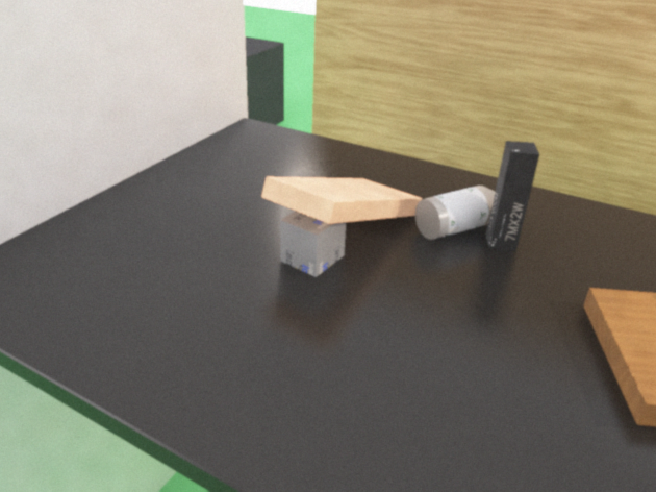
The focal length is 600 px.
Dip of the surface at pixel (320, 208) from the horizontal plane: 68 deg
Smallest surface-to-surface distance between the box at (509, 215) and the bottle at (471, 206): 0.6 cm
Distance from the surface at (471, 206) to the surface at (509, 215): 5.6 cm
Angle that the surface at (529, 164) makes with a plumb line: 0 deg
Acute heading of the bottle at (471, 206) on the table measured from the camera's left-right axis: 29 deg
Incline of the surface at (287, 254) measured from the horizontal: 90 deg
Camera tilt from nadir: 57 deg
